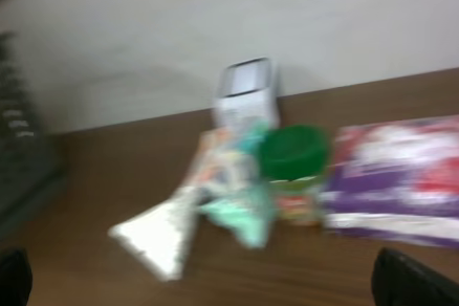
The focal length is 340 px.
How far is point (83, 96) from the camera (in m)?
0.877
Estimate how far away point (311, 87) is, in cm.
61.6
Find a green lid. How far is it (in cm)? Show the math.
Pixel: (292, 155)
Edge pixels: (259, 159), (328, 145)
Size in pixels = sqrt((328 - 259)^2 + (159 - 145)^2) = 70 px
Actual size: about 6.3 cm
Distance = focal length * actual size / size in pixels = 340 * 6.3 / 70 = 30.6 cm
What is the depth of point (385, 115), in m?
0.465
